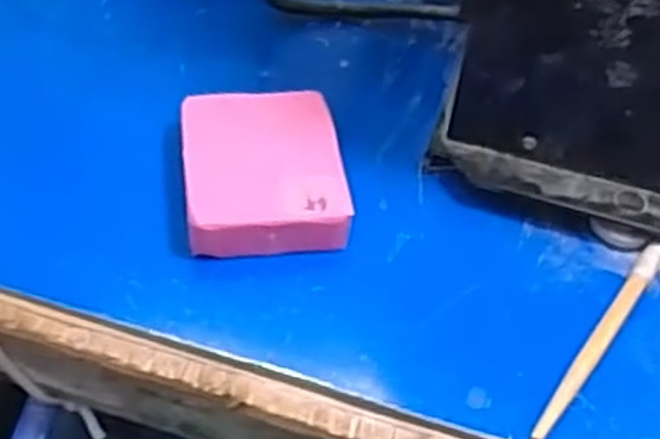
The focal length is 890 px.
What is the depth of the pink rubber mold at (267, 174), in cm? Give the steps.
Endpoints: (183, 175), (346, 175)
Real size ≈ 6.2 cm
Size in pixels = 346 − 183 = 163 px
Distance = focal length × real size / size in pixels = 890 × 6.2 / 163 = 33.9 cm
